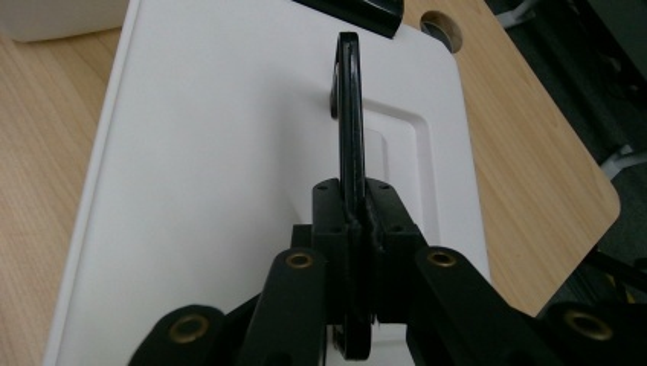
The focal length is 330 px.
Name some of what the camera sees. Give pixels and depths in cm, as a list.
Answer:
- thin black handle (348, 107): 10.9 cm

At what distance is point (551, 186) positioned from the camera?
318mm

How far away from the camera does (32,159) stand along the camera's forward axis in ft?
0.610

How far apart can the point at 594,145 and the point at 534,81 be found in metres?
1.386

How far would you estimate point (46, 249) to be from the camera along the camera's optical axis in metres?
0.177

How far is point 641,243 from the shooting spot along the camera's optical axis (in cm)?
131.7

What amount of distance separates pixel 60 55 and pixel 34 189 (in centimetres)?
8.7

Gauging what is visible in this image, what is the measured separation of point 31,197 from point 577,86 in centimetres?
188.0

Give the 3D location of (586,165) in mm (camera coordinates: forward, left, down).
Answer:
(343, -275, -18)

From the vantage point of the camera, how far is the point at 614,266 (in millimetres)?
1024

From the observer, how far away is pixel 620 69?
1574mm

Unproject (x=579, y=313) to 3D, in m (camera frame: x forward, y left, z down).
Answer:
(0.057, -0.045, 0.023)

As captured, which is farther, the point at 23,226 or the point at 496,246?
the point at 496,246

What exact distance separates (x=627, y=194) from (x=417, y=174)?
5.460 ft

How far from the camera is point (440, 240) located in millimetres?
209

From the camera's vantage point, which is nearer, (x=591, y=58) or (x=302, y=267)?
(x=302, y=267)

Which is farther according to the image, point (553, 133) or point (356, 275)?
point (553, 133)

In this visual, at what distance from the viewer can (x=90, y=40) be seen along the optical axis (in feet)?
0.703
